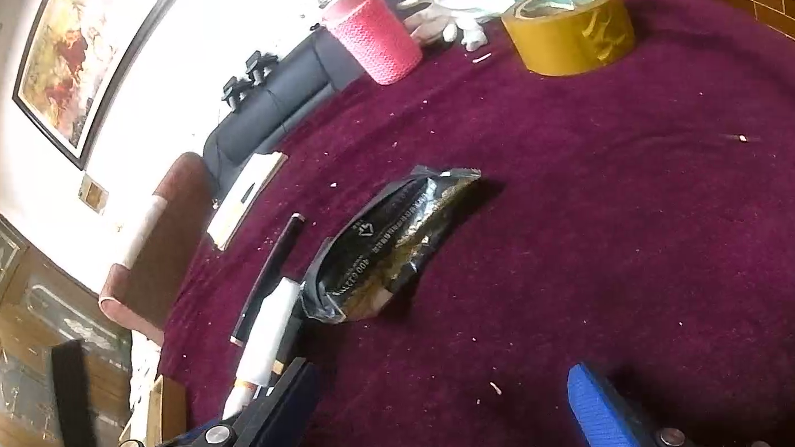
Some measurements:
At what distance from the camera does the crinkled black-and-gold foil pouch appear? 0.202m
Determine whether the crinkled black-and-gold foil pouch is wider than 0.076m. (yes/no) No
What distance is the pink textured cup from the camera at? 0.375m
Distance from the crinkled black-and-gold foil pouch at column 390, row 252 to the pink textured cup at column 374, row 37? 0.335m
